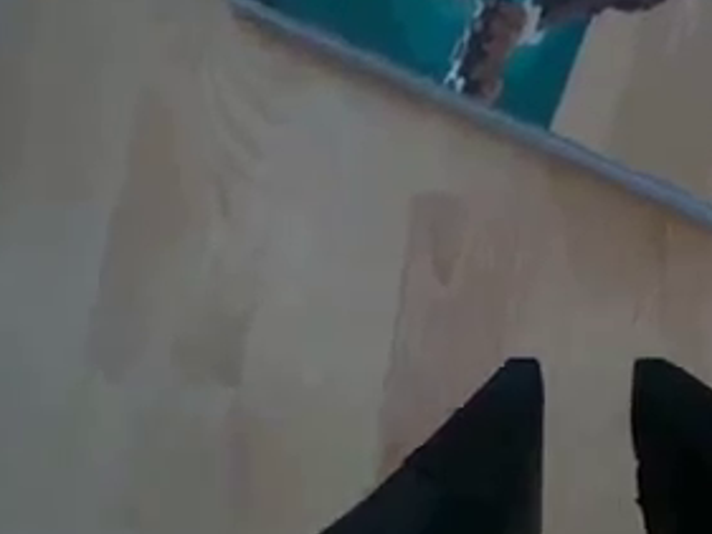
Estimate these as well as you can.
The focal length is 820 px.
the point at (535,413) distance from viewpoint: 8.8 centimetres
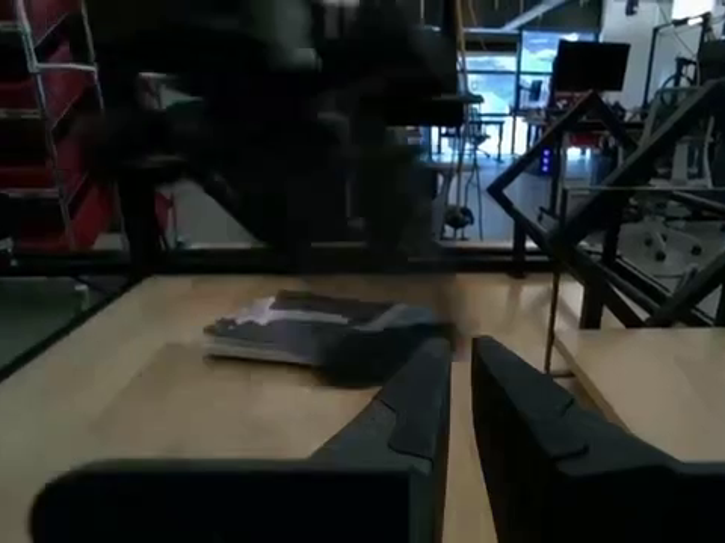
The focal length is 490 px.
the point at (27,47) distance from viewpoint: 255.9 centimetres
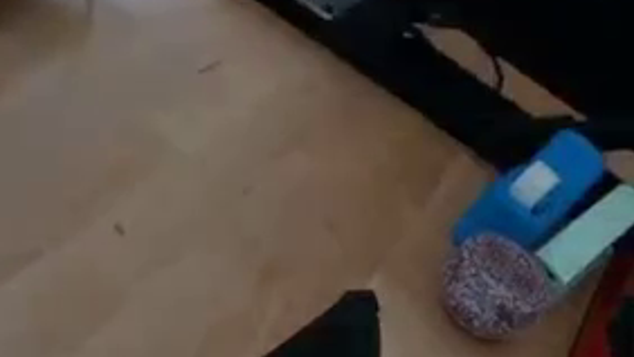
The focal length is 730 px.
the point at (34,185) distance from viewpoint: 38.5 centimetres
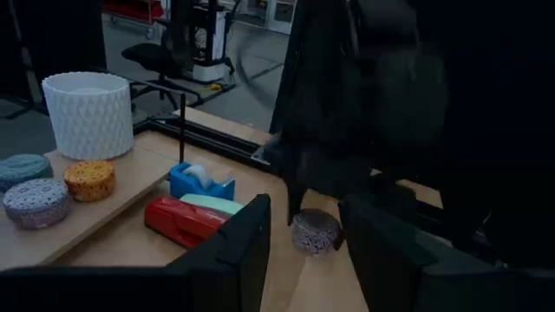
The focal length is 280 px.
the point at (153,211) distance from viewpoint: 41.5 centimetres
